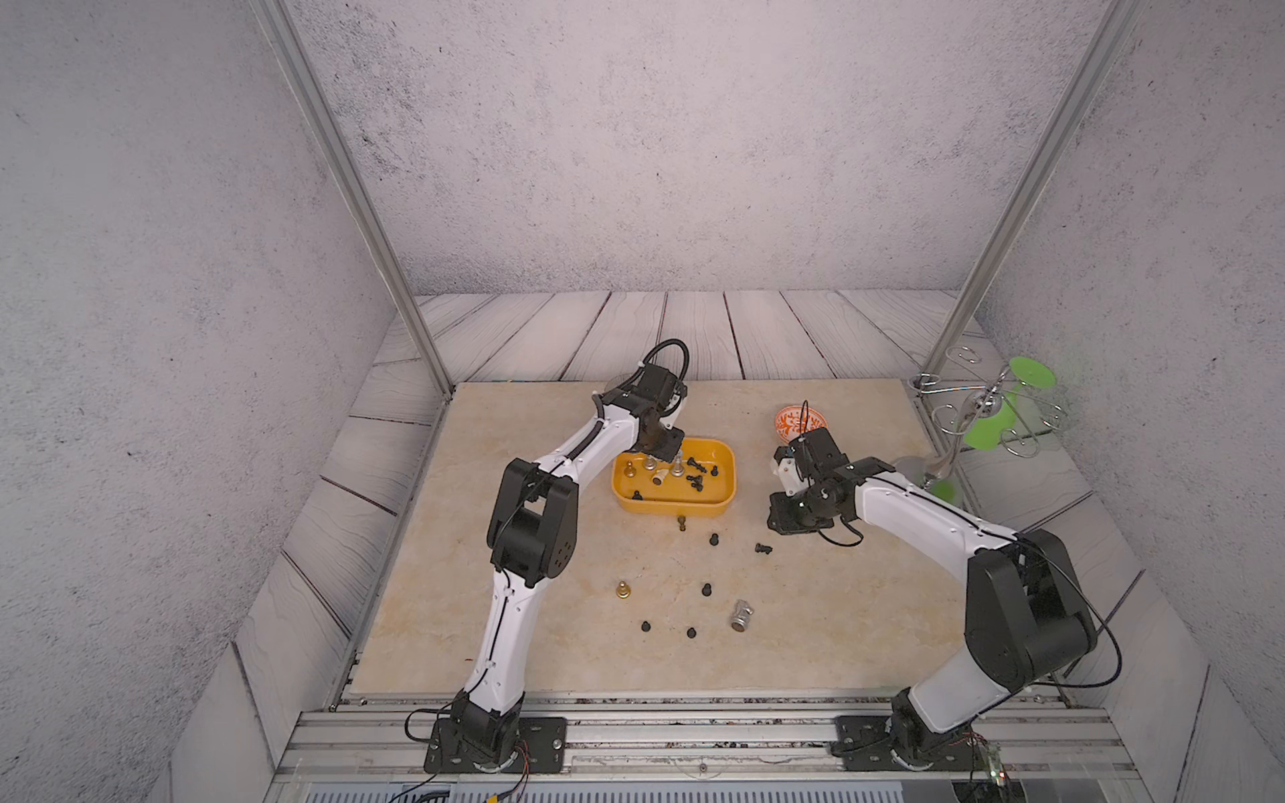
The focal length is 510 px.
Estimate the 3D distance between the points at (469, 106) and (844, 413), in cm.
95.4
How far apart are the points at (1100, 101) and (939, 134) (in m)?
0.215
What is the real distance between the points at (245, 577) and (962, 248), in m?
1.316
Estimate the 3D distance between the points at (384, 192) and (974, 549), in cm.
105.3
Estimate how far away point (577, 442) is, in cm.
65.8
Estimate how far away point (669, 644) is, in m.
0.851
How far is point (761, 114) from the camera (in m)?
0.828
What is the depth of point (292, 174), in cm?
76.5
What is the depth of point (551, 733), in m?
0.753
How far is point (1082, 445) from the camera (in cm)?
81.2
